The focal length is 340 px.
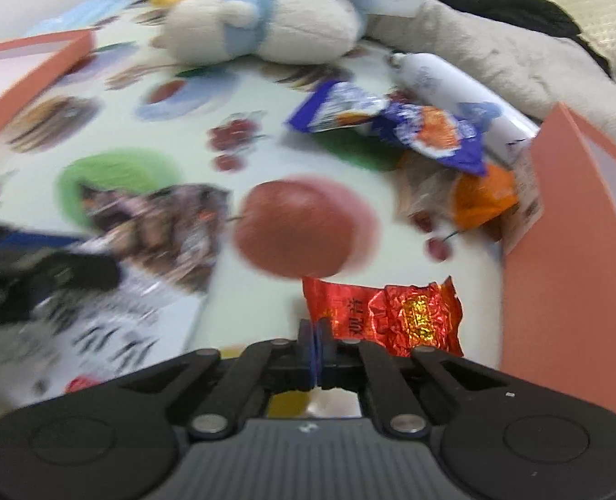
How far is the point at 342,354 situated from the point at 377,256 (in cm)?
13.8

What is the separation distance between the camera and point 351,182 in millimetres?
263

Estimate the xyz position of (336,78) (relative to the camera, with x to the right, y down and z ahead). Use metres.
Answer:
(0.034, -0.203, 0.363)

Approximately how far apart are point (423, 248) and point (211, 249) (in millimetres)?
149

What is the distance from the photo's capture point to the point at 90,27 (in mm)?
391

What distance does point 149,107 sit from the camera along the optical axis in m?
0.279

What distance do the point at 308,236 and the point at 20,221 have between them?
0.218 meters

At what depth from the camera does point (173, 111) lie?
280 millimetres

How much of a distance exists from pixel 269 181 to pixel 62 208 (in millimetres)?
161

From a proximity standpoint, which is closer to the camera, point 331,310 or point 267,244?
point 331,310

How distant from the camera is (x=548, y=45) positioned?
1.523 ft

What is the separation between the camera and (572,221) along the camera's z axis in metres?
0.162

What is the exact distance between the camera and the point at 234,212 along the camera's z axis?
0.741ft

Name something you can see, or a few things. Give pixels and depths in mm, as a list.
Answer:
- orange box (574,255): 151 mm
- orange packet (483,196): 236 mm
- blue snack bag (396,123): 251 mm
- red foil packet (387,317): 157 mm

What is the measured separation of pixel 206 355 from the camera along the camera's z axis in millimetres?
87

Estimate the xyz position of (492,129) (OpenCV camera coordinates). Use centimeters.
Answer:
(19.7, -12.9, 30.8)

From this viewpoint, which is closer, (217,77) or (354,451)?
(354,451)

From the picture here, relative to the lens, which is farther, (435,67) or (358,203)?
(435,67)
